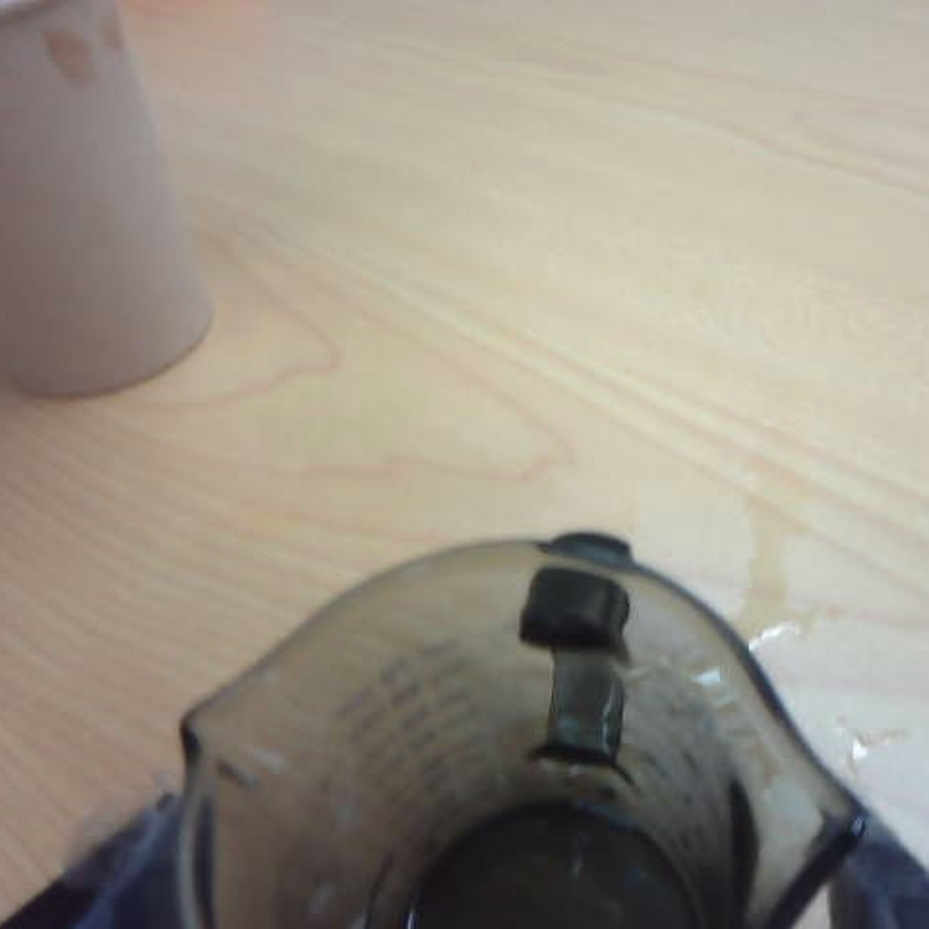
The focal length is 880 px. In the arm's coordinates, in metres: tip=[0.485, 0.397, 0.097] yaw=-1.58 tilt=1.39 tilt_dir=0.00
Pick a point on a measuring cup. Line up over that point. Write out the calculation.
Measuring cup: pixel (523, 775)
Going straight down, the gripper lands: below the picture
Offset right in the picture ≈ -0.004 m
Offset up in the picture ≈ 0.023 m
Picture right, in the arm's axes = (cos(yaw), sin(yaw)) = (cos(-1.58), sin(-1.58)) = (-0.009, -1.000)
Picture up, in the arm's axes = (-sin(yaw), cos(yaw)) = (1.000, -0.009)
Move = offset right × picture right + offset up × picture up = -0.004 × (-0.009, -1.000) + 0.023 × (1.000, -0.009) = (0.023, 0.004) m
Target = tip + move = (0.485, 0.397) + (0.023, 0.004) = (0.508, 0.401) m
Length of the move = √(0.023² + 0.004²) = 0.023 m
Lined up to begin with (within 0.02 m)? 0.023 ≥ 0.02, so no
